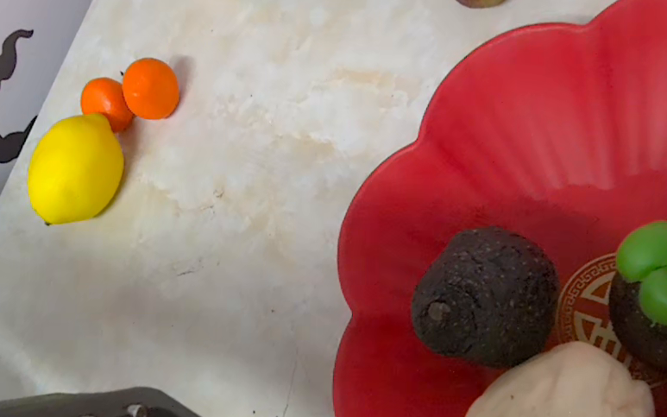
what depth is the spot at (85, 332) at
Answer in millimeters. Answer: 451 millimeters
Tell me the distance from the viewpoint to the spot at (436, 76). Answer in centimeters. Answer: 36.7 centimeters
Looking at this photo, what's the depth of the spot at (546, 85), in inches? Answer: 11.3 inches
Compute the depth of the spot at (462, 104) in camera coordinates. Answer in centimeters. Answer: 29.8 centimeters
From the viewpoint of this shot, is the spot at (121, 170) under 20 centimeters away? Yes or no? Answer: no
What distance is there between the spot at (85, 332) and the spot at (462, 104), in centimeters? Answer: 33.3 centimeters
